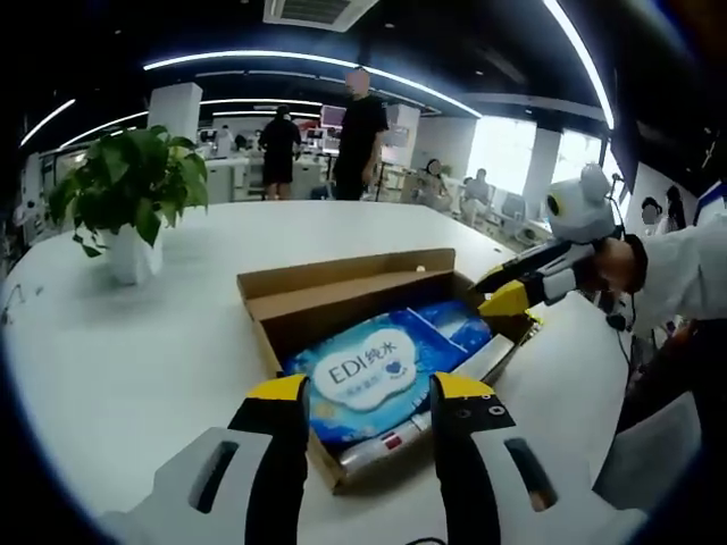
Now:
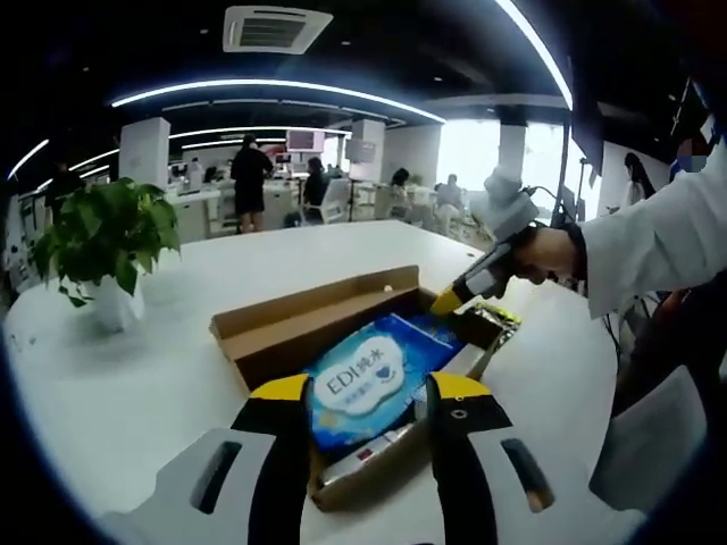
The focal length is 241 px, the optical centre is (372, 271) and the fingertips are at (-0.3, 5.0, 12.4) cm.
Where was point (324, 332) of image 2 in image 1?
[352, 304]
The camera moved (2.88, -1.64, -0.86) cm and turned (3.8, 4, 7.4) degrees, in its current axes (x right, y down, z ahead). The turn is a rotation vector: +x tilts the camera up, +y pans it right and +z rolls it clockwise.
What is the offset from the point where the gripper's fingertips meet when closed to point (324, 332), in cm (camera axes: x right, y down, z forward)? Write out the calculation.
In image 1: (352, 304)
Lens distortion: too large to triangulate
Estimated depth ≈ 26.9 cm
Right of the camera ≈ -5.6 cm
Down from the camera ≈ 7.1 cm
From the fingertips = (right, down, depth) − fingertips = (-5.6, 7.1, 26.9) − (-0.3, 5.0, 12.4) = (-5.3, 2.1, 14.5) cm
Would closing now pinch that exact spot? no
